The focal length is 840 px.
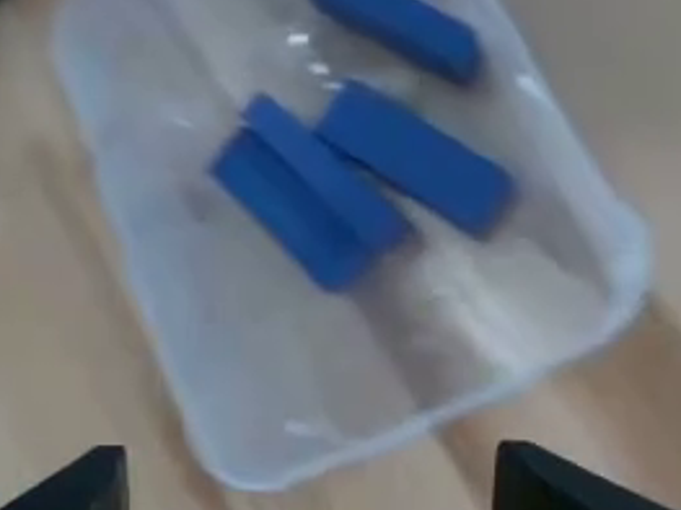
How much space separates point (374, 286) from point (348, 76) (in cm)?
8.6

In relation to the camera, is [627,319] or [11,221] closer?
[627,319]

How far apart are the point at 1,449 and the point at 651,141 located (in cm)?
30.6

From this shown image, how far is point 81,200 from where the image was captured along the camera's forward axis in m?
0.391

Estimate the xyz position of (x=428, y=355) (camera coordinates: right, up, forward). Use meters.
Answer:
(0.031, -0.038, 0.313)

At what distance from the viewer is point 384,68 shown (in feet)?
1.119

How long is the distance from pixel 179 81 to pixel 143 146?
3.3 cm

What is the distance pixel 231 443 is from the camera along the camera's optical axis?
33.6 cm

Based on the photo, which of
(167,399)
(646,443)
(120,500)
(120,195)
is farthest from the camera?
(120,195)

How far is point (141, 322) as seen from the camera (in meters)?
0.365

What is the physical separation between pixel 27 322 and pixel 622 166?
267 millimetres

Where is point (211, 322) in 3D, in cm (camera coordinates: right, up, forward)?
(-5.5, -2.9, 35.1)

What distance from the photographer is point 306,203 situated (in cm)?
32.1

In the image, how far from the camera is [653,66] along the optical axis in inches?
11.98

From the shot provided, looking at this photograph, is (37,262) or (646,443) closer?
(646,443)

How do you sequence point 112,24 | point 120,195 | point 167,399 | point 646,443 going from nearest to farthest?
point 646,443 → point 112,24 → point 167,399 → point 120,195

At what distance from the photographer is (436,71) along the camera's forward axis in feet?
1.058

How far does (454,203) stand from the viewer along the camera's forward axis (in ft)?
0.994

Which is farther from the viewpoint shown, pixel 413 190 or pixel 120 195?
pixel 120 195

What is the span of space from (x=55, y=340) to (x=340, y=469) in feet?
0.505

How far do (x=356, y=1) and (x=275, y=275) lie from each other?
10.8 centimetres

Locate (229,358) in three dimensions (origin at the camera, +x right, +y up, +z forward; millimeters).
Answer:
(-47, -43, 344)

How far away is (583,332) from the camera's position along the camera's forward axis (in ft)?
0.966
